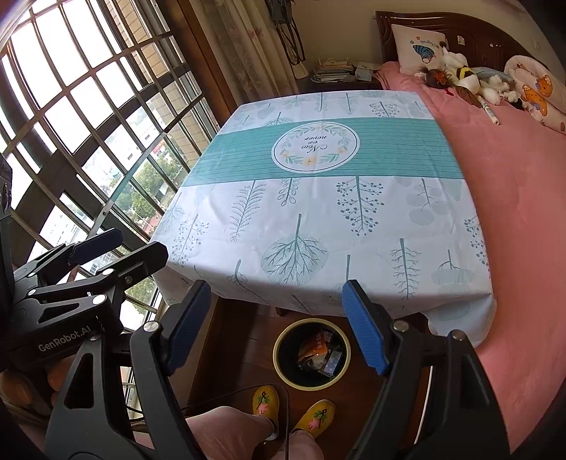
Which of the surface at (156,258) and the surface at (278,258) is at the front, depth-wise?
=> surface at (156,258)
How much larger is the depth of the surface at (203,144) than that of the surface at (409,151)? Report lengths in inches. Roughly is fine. Just the number.
=> 24
Depth of the surface at (189,109) from the viewer? Report lengths in inches. Roughly is fine. Just the number.
=> 34
I'd like the distance from the camera to the surface at (169,144). Report lengths in inches. Roughly is fine. Just the number.
=> 31
Estimate, in the real 3D scene, the distance from the surface at (382,363) to the surface at (409,151). Report lengths in inches. Roughly is fine. Just the number.
=> 18
For this image, is the surface at (382,363) less than 2 in away from the camera?
=> no
what's the real distance the surface at (169,144) to the surface at (156,258)
Report lengths in inches. Roughly is fine. Just the number.
=> 33
